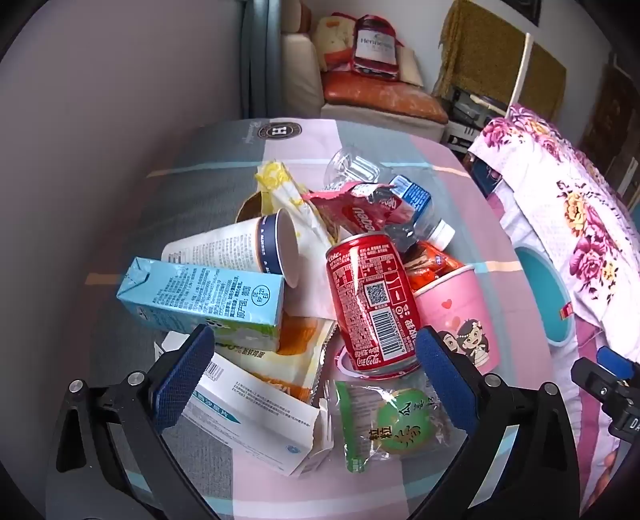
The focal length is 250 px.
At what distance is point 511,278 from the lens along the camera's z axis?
251 mm

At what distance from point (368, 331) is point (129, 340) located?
21.9 cm

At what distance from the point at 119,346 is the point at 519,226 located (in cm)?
89.0

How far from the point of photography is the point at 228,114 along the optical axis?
85.0 centimetres

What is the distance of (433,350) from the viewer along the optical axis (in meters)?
0.09

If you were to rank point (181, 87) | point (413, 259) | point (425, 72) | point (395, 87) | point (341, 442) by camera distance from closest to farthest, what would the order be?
1. point (341, 442)
2. point (413, 259)
3. point (181, 87)
4. point (395, 87)
5. point (425, 72)

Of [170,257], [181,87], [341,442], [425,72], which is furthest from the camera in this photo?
[425,72]

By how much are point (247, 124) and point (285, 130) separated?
88mm

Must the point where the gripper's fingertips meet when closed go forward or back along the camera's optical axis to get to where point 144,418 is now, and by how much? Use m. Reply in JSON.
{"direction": "back", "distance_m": 0.086}

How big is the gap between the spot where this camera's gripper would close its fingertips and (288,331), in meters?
0.05

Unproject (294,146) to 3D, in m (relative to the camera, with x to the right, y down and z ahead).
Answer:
(-0.031, -0.193, 0.383)

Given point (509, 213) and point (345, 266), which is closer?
point (345, 266)

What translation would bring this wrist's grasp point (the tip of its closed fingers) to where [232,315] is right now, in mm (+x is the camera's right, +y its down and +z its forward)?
(-48, -2, 8)

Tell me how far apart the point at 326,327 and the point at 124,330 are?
200 millimetres

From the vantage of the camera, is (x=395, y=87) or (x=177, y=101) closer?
(x=177, y=101)

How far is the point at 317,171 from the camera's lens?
0.34 metres

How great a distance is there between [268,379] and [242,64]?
1154 millimetres

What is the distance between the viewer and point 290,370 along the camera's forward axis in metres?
0.16

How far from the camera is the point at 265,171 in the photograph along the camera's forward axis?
20.7 centimetres

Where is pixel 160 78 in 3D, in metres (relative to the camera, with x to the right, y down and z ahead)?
(-0.345, -0.412, 0.358)

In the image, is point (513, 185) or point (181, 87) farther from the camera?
point (513, 185)

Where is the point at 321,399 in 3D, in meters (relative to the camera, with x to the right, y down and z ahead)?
(0.006, 0.105, 0.165)

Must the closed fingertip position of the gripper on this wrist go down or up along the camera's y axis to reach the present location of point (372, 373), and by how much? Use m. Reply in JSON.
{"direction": "down", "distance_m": 0.042}

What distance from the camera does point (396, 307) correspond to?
6.19 inches

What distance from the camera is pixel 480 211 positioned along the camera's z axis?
0.32 metres

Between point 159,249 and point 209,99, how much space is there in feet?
2.26

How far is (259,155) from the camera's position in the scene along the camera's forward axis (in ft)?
1.18
